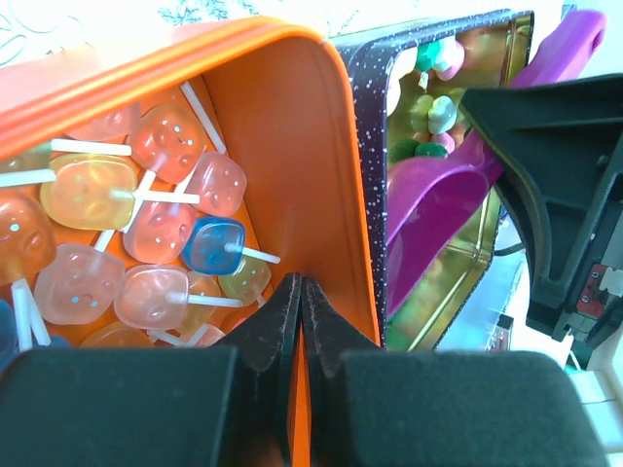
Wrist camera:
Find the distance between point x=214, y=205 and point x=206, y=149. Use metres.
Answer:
roughly 0.019 m
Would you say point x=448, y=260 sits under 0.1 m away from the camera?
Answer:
no
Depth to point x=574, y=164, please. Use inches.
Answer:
roughly 6.4 in
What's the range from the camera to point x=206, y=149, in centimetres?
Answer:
roughly 12.2 cm
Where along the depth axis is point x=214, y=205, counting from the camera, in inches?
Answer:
roughly 5.1 in
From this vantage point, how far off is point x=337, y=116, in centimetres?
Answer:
roughly 8.8 cm
